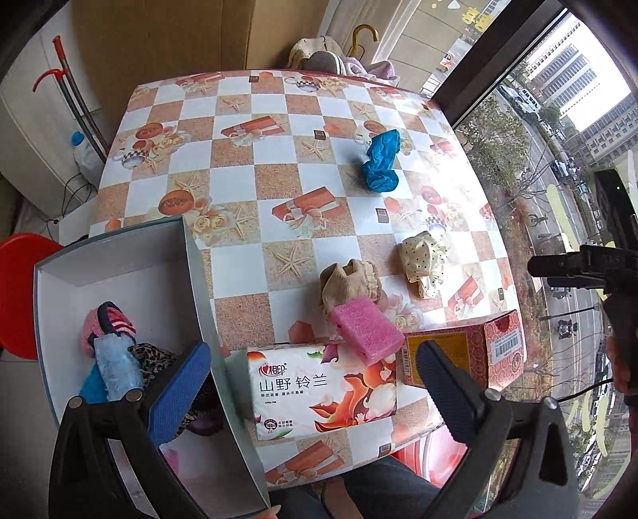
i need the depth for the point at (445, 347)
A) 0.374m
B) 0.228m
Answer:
B
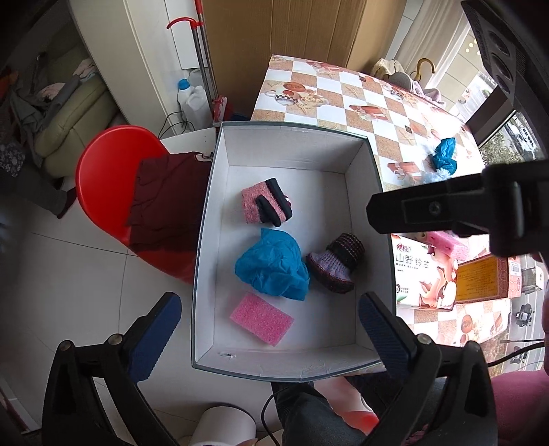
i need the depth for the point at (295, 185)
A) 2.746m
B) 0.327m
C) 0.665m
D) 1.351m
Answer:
B
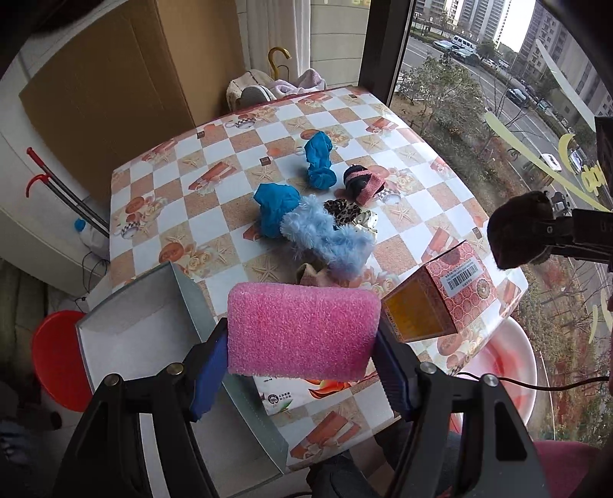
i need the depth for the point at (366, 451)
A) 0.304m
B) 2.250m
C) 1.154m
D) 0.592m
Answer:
D
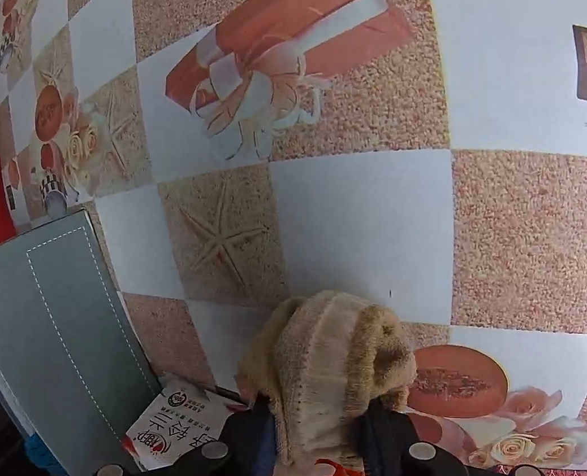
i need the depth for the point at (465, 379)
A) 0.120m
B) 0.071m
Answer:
A
